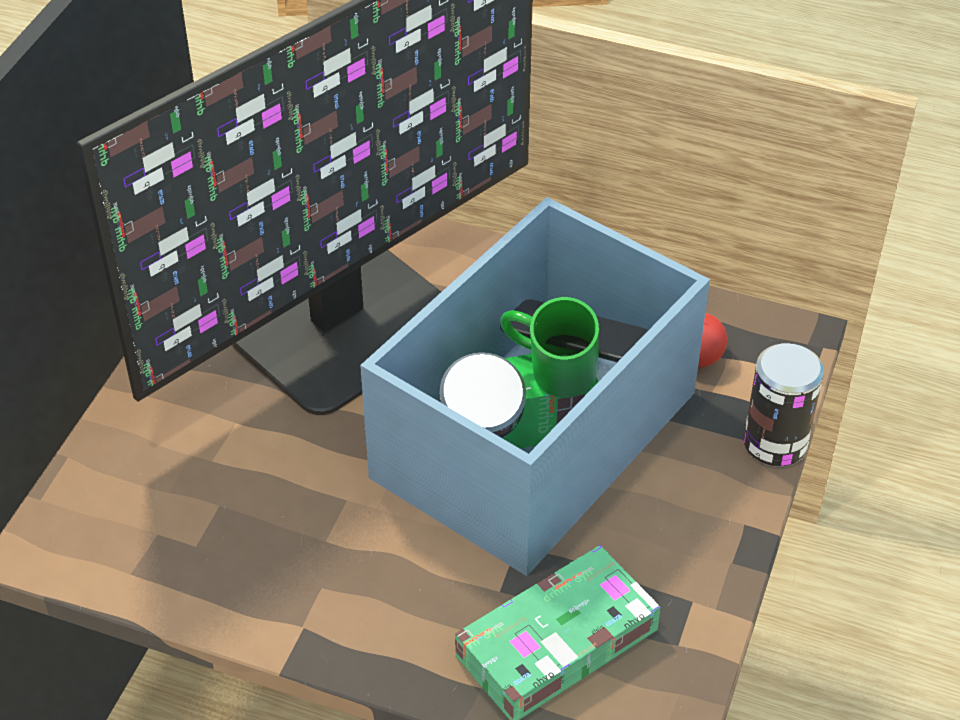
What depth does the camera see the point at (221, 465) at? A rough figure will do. Roughly 6 ft from the viewpoint.
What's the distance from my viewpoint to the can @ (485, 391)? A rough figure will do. Depth: 6 ft.
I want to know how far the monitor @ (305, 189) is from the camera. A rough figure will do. Around 6 ft.
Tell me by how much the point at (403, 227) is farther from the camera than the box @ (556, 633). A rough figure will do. That's about 1 ft.
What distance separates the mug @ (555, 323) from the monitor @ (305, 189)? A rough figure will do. Estimated: 1 ft.
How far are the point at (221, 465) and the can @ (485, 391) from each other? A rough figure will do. The distance is about 1 ft.
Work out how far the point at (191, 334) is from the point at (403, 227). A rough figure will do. Roughly 1 ft.
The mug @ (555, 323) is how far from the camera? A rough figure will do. Roughly 6 ft.
